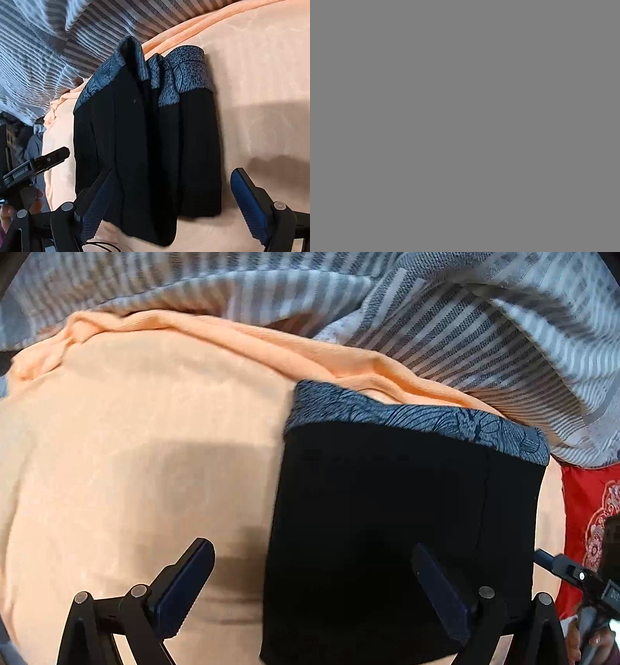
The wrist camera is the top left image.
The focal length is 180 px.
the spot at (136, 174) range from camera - 15cm.
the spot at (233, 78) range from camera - 16cm.
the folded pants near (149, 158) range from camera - 14cm.
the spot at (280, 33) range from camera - 12cm.
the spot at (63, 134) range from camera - 45cm.
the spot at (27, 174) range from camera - 20cm.
